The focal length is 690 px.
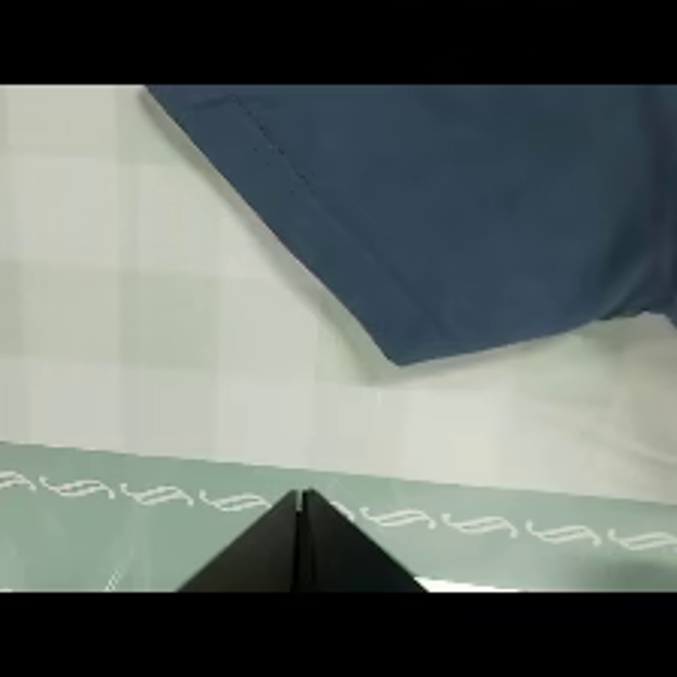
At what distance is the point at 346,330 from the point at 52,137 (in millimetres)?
139

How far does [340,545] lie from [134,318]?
0.174 meters

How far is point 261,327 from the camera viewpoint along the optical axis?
29.4cm

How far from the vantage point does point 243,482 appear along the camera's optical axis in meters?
0.320

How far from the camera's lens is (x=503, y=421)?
303 millimetres

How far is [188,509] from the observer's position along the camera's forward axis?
1.069 feet

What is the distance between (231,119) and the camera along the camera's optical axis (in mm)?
264

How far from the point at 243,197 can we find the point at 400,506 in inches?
6.07

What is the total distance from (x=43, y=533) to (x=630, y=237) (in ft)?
0.952

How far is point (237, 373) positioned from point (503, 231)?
0.125 meters

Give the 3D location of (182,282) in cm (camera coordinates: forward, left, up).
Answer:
(28.9, 4.6, 3.9)

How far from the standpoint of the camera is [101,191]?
0.278 m

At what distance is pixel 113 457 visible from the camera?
31.9 cm

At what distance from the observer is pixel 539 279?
279 mm

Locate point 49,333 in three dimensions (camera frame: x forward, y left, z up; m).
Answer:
(0.300, 0.106, 0.018)

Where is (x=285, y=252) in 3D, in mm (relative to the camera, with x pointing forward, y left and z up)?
(283, 3, 51)

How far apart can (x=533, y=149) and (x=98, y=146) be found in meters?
0.168

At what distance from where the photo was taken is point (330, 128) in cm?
26.5
